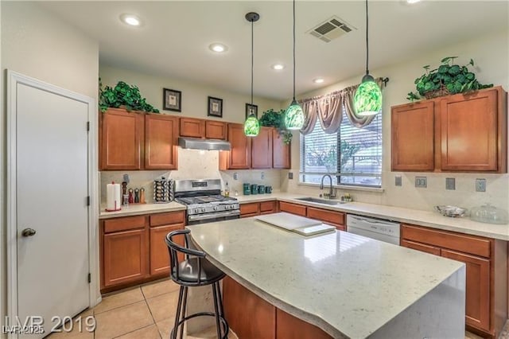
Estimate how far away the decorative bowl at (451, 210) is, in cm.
257.6
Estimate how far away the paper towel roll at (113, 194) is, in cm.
287.5
